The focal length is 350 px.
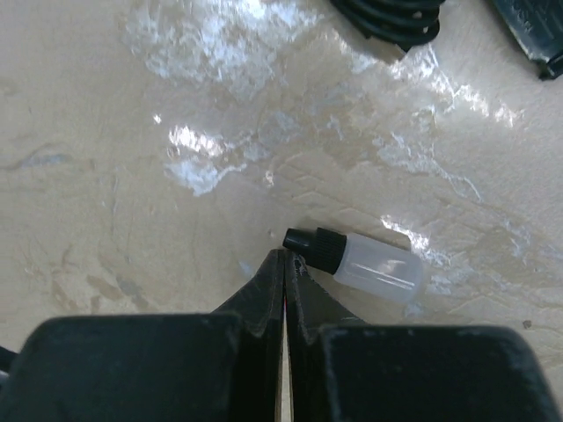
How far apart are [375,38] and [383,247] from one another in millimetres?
79

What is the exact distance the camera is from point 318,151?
13.5 cm

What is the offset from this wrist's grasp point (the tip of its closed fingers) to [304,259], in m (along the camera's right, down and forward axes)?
(0.008, 0.000, -0.006)

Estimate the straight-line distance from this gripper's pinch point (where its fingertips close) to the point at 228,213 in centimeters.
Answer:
3.1

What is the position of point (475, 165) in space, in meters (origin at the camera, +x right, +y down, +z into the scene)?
(0.071, -0.019, 0.130)

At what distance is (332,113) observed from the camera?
0.426ft

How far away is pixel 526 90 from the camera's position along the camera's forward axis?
11.9cm

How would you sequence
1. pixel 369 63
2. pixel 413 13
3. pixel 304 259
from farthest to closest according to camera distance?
pixel 304 259 → pixel 369 63 → pixel 413 13

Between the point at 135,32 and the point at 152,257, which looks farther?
the point at 152,257

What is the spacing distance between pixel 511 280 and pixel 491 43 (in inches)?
3.67

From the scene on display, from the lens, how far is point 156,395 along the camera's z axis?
0.096 ft

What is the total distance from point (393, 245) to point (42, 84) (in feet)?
0.521

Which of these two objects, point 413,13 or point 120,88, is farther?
point 120,88

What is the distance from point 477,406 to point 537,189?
0.131 meters

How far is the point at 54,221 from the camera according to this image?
161mm

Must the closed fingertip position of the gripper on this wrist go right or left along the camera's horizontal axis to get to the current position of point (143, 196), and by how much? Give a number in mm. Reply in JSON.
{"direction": "left", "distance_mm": 62}

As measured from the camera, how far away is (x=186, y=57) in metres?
0.129

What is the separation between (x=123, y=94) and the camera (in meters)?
0.137

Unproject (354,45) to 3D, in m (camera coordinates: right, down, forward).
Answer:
(0.023, -0.060, 0.121)

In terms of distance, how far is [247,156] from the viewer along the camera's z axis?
13.9 centimetres

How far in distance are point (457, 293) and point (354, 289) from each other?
4.4 cm

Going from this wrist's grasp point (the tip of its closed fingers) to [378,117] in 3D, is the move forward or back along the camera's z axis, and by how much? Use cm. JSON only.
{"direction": "back", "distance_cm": 2.1}

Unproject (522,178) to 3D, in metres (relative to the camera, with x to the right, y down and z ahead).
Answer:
(0.089, -0.014, 0.130)

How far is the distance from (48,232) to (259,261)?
102 millimetres

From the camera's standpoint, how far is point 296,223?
0.147 metres

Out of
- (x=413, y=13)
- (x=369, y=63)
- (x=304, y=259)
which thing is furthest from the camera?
(x=304, y=259)
